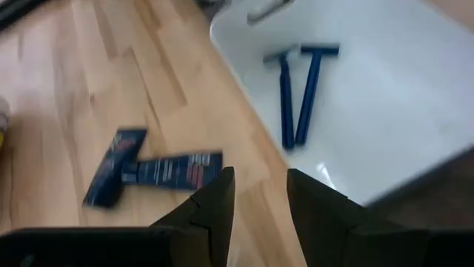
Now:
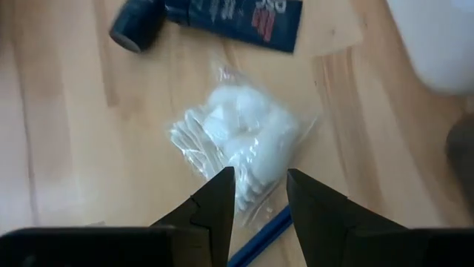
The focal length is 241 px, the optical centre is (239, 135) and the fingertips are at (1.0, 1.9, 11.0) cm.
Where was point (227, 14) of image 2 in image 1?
[168, 175]
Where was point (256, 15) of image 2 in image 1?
[189, 171]
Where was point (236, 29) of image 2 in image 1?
[175, 185]
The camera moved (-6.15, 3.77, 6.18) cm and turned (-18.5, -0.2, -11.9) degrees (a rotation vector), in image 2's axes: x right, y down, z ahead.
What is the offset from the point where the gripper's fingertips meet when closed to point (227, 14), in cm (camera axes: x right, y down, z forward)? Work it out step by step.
In image 1: (168, 175)
Lens distortion: small
Corrected for the turn = (168, 175) rotated by (18.5, 0.2, 11.9) degrees = (170, 81)
Shift in y = 81 − 14 = 67 px
Pixels from centre = 81 − 135 = -54 px
Depth = (focal length × move down − pixels from centre × move ahead) / shift = (241 × 3.77 − (-54) × 6.18) / 67 = (908.57 − (-333.72)) / 67 = 1242.29 / 67 = 18.5 cm
Right of the camera = (x − centre x) × depth / focal length = (227 − 239) × 18.5 / 241 = -0.9 cm
Down from the camera = (y − centre y) × depth / focal length = (14 − 135) × 18.5 / 241 = -9.3 cm
Offset = (right, down, depth) − fingertips = (-0.9, -9.3, 18.5) − (1.0, 1.9, 11.0) = (-1.9, -11.2, 7.5) cm
Would closing now pinch that exact spot? no
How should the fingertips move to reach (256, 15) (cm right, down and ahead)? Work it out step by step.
In image 1: (189, 171)
Lens distortion: small
Corrected for the turn = (189, 171) rotated by (18.5, 0.2, 11.9) degrees = (191, 82)
Shift in y = 82 − 15 = 67 px
Pixels from centre = 82 − 135 = -53 px
Depth = (focal length × move down − pixels from centre × move ahead) / shift = (241 × 3.77 − (-53) × 6.18) / 67 = (908.57 − (-327.54)) / 67 = 1236.11 / 67 = 18.4 cm
Right of the camera = (x − centre x) × depth / focal length = (256 − 239) × 18.4 / 241 = 1.3 cm
Down from the camera = (y − centre y) × depth / focal length = (15 − 135) × 18.4 / 241 = -9.2 cm
Offset = (right, down, depth) − fingertips = (1.3, -9.2, 18.4) − (1.0, 1.9, 11.0) = (0.3, -11.1, 7.4) cm
Would closing now pinch that exact spot? no
